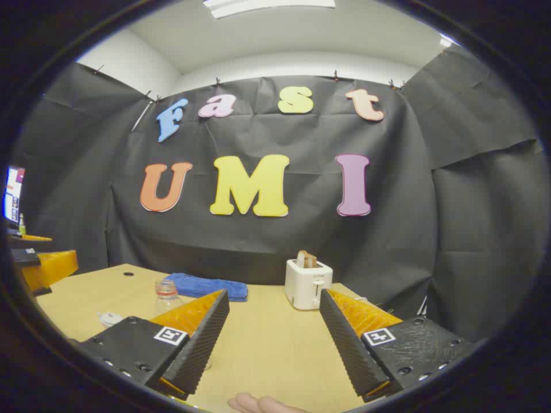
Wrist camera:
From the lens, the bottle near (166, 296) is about 189 millimeters away.
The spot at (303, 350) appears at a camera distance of 281 millimeters.
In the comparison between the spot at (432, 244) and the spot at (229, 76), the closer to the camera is the spot at (432, 244).
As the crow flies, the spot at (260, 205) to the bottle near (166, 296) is 589 millimeters.
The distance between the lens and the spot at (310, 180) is 744 millimeters.
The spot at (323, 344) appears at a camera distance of 298 millimeters.
